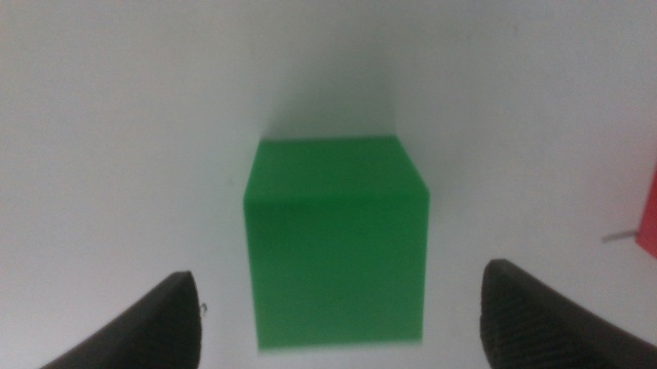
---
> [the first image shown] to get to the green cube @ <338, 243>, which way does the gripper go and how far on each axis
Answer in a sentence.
Shift 0.2 cm to the left, 1.4 cm up and 0.4 cm forward.
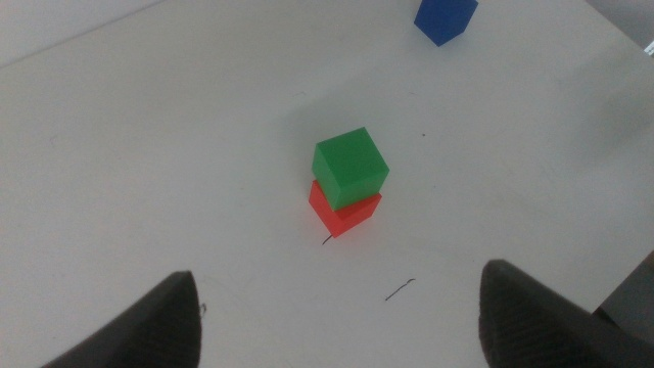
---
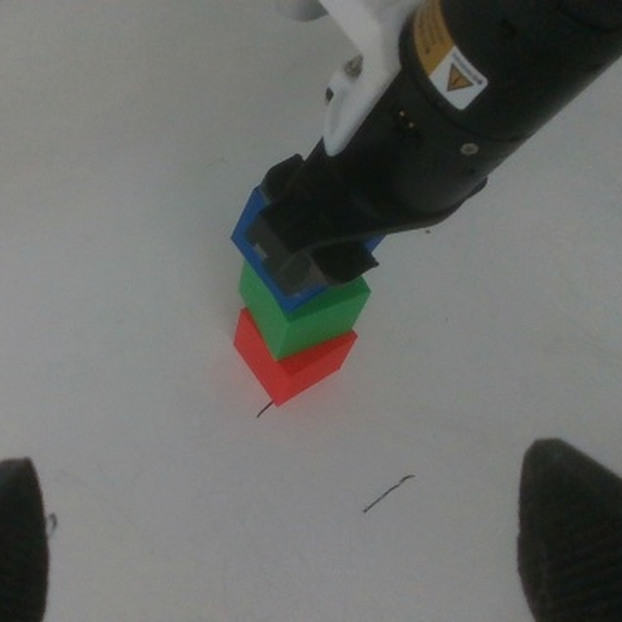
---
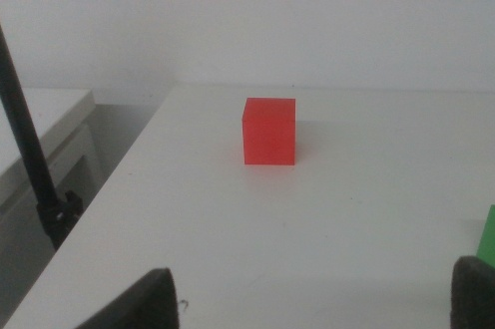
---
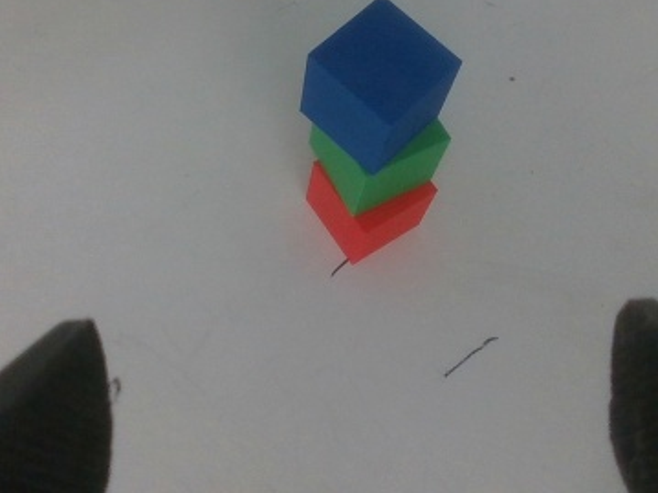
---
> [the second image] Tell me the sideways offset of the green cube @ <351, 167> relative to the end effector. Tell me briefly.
Close to 1.7 cm to the right.
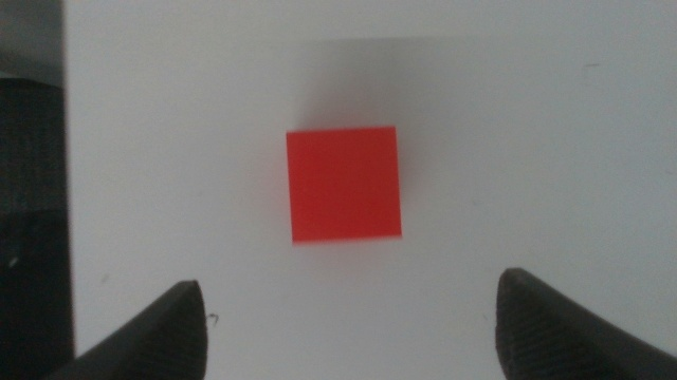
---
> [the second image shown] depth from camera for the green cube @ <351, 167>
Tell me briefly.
39.8 cm.
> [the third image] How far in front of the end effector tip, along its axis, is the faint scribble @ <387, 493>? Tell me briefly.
About 28.8 cm, forward only.
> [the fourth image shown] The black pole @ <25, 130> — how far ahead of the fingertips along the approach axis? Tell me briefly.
30.7 cm.
